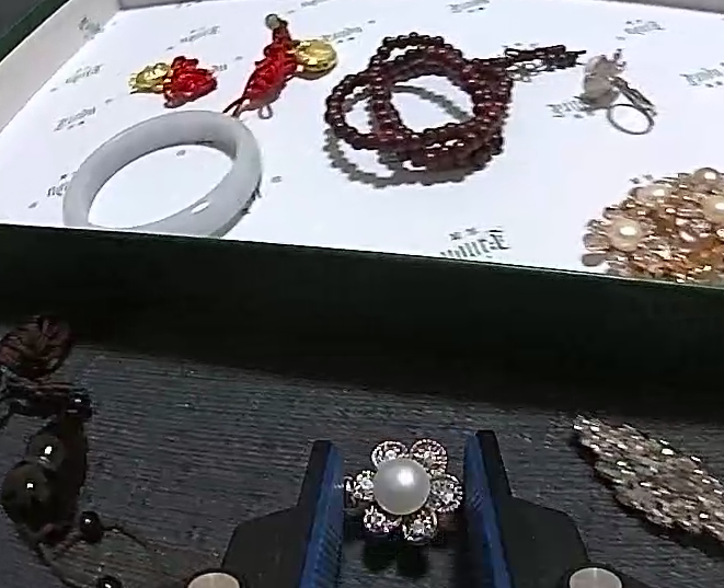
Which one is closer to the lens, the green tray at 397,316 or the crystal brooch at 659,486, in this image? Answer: the crystal brooch
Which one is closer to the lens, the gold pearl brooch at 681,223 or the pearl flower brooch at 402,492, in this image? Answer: the pearl flower brooch
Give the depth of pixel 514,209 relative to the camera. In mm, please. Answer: about 188 millimetres
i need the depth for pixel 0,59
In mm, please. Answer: about 265 millimetres
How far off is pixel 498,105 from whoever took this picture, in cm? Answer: about 21 centimetres
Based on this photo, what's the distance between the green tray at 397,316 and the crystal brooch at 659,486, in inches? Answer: about 3 inches
